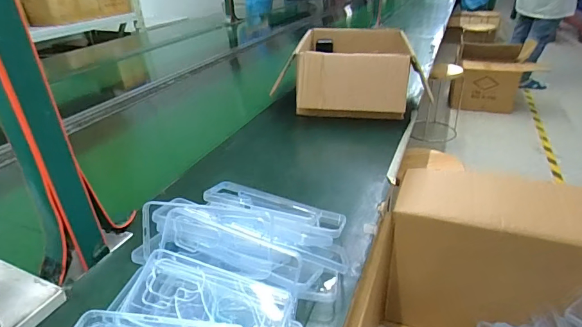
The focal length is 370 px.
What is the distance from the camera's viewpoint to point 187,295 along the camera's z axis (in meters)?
0.43

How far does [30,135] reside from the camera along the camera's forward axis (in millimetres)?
415

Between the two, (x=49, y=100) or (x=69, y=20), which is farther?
(x=69, y=20)

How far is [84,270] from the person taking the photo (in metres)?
0.51

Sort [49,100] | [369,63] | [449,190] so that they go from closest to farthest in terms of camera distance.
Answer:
[49,100] < [449,190] < [369,63]

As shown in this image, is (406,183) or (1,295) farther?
(406,183)

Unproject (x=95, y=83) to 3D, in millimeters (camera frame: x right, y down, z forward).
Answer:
(-1322, -545, 2517)

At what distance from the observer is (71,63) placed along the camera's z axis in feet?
7.80

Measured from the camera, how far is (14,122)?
404 mm

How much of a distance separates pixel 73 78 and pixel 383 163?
2369 mm

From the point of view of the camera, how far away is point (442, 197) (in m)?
0.77

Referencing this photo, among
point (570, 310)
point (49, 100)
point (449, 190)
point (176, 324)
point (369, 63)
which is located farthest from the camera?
point (369, 63)

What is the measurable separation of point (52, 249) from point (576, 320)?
0.82 metres

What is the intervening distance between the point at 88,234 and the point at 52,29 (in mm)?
2261

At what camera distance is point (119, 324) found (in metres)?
0.40

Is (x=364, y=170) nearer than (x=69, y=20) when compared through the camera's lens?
Yes

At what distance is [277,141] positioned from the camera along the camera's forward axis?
2.998 ft

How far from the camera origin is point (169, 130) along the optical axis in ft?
4.09

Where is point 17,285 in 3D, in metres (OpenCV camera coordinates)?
(-0.347, 0.155, 0.473)

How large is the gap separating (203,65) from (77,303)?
3.797 ft

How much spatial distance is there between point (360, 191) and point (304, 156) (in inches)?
7.99

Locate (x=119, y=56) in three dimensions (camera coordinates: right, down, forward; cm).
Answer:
(-119.9, -74.6, 259.9)

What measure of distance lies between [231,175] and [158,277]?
1.052 feet
